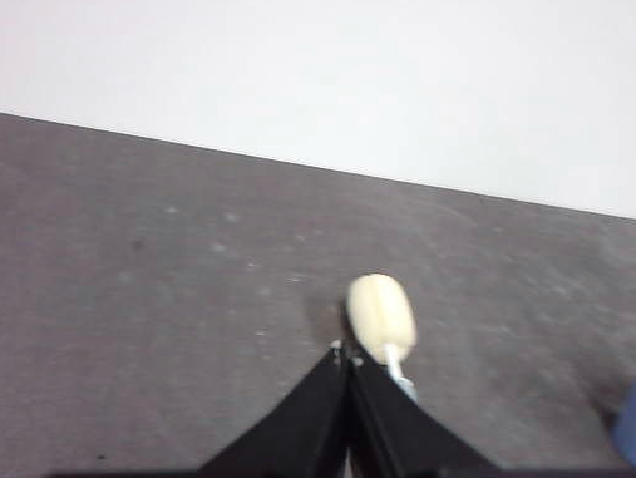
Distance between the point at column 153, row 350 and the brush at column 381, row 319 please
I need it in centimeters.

Around 18.3 cm

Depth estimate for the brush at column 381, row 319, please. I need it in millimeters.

Around 477 mm

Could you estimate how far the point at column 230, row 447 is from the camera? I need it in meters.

Around 0.086 m

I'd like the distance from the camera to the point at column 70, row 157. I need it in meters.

Around 0.668 m

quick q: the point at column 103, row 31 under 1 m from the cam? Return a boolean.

True

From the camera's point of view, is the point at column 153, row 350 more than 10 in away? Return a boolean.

True

